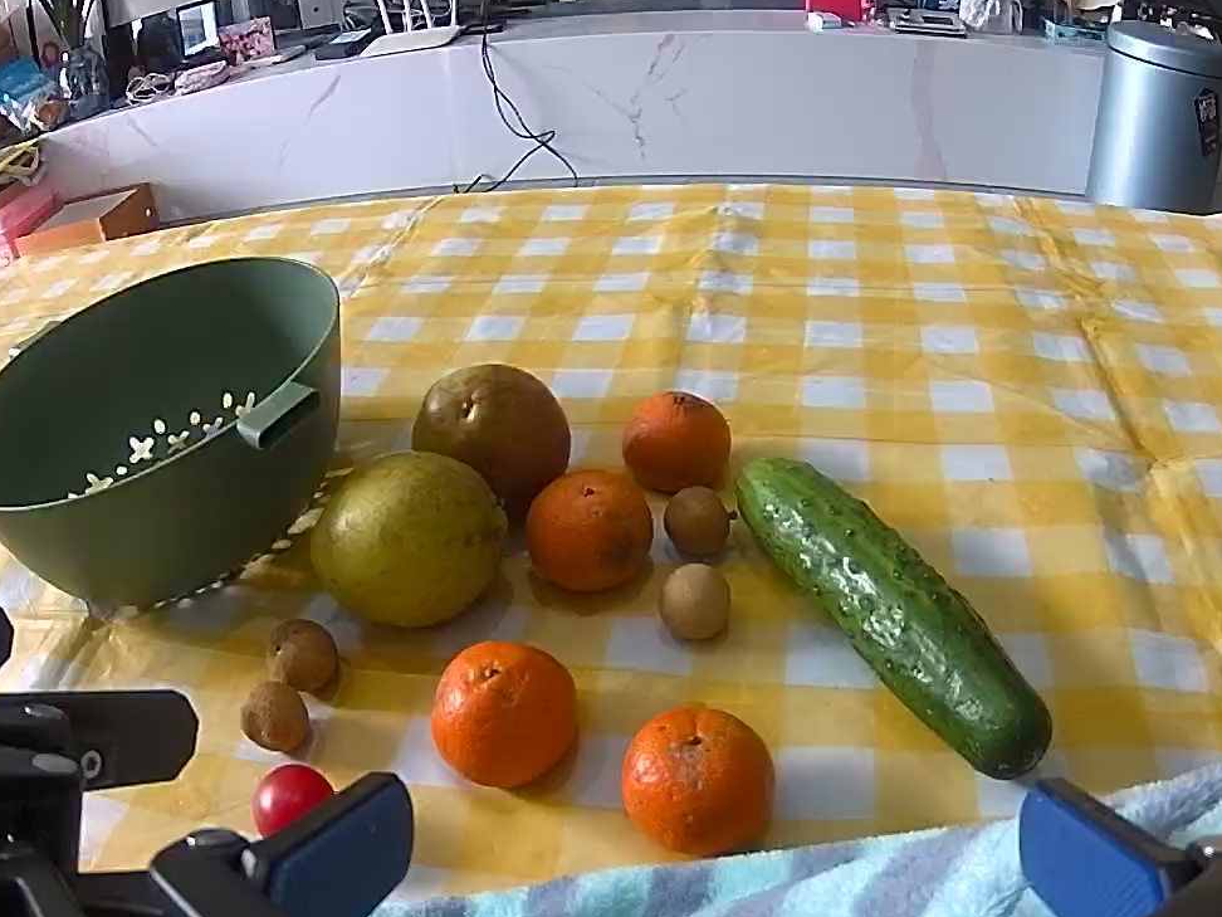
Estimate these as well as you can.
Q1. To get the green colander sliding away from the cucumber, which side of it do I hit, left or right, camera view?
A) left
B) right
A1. B

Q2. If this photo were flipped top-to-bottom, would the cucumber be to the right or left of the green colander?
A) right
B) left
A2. A

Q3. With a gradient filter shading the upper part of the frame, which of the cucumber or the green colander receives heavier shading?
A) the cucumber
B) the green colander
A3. B

